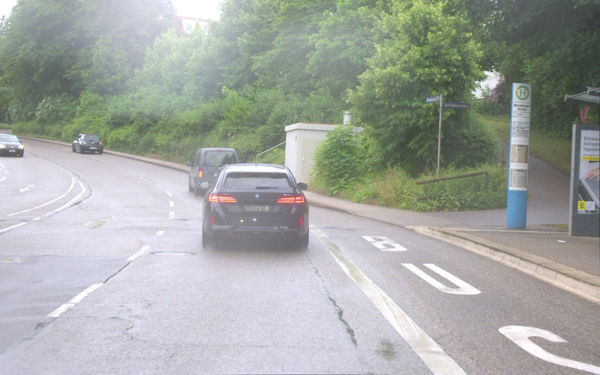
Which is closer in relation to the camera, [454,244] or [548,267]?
[548,267]

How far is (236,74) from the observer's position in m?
73.5

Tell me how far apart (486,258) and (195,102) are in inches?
2453

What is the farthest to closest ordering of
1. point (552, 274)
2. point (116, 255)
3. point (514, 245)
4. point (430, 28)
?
point (430, 28), point (514, 245), point (116, 255), point (552, 274)

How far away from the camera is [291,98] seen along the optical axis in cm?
5978

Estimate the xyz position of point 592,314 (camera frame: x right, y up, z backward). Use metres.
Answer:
(3.20, -1.41, -11.66)

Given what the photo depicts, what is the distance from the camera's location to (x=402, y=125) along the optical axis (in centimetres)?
3672

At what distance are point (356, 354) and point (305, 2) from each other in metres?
55.5

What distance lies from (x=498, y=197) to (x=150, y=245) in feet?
51.8

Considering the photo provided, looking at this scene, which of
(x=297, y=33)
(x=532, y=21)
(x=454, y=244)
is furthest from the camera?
(x=297, y=33)

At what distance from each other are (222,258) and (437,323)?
24.7 ft

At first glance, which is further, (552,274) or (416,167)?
(416,167)

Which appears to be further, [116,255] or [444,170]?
[444,170]

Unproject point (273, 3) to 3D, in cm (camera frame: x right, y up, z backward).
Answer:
(-168, 1239, -7418)

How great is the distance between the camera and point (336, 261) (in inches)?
681

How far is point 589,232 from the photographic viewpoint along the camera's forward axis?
21967mm

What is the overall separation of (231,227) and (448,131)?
16.3 meters

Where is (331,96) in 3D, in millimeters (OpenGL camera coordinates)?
(1770, 4572, -56692)

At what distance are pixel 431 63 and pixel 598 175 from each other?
14.6 m

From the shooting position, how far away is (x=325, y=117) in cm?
5588

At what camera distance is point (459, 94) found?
119 feet

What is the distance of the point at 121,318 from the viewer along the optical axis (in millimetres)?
10544

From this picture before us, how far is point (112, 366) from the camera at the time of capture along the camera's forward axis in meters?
8.07
